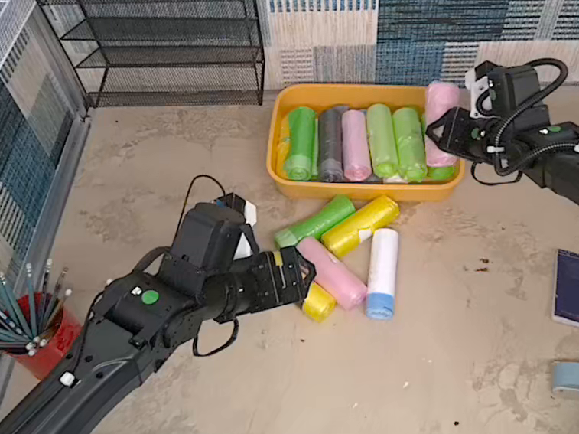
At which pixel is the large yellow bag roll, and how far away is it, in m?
(282, 125), 1.113 m
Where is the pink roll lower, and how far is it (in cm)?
(356, 153), 103.7 cm
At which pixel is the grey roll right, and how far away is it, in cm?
(331, 119), 107.9 cm
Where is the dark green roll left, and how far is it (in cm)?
(302, 120), 108.7 cm
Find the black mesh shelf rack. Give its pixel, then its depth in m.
(143, 17), 1.116 m
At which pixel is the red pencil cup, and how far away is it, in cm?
(24, 325), 82.6 cm
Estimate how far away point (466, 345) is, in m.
0.896
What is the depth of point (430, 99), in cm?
95.1
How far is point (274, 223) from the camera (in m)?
1.040
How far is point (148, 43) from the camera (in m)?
1.173
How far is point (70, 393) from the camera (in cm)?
46.9
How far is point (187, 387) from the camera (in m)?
0.859
